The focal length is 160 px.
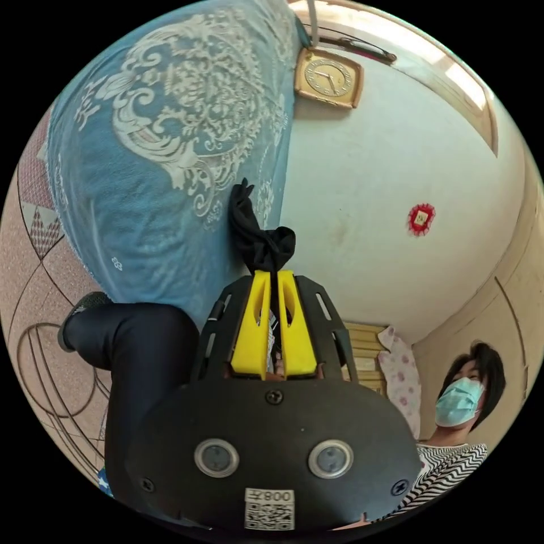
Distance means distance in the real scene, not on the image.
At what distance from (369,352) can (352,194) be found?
1.683 m

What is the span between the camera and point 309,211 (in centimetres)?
103.7

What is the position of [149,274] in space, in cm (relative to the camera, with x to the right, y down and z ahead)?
(-15.6, -0.2, 16.4)

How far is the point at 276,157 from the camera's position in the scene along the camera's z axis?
1.915ft

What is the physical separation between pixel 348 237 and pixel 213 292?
3.641 feet

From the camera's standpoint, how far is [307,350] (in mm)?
68

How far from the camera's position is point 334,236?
1.135 m

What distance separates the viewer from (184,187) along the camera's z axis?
0.162m

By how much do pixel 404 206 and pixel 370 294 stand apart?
935 millimetres

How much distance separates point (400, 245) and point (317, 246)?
710 millimetres

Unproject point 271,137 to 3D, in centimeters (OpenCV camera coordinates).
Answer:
(-0.7, -50.0, 44.7)

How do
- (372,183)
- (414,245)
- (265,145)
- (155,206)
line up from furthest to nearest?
(414,245) > (372,183) > (265,145) > (155,206)

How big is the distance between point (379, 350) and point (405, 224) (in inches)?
58.03

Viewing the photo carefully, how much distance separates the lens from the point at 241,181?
336 mm

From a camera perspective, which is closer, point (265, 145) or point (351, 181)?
point (265, 145)

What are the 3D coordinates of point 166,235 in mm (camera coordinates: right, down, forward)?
(-124, -47, 156)

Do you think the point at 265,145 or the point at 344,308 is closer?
the point at 265,145

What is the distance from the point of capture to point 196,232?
0.708 feet

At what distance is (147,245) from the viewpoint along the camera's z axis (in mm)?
140

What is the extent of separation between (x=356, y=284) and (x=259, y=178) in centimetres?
133.2

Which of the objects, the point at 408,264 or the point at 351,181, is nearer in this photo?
the point at 351,181

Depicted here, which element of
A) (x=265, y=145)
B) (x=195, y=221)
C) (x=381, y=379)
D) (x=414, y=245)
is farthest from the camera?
(x=381, y=379)

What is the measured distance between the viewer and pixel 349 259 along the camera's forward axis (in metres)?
1.243
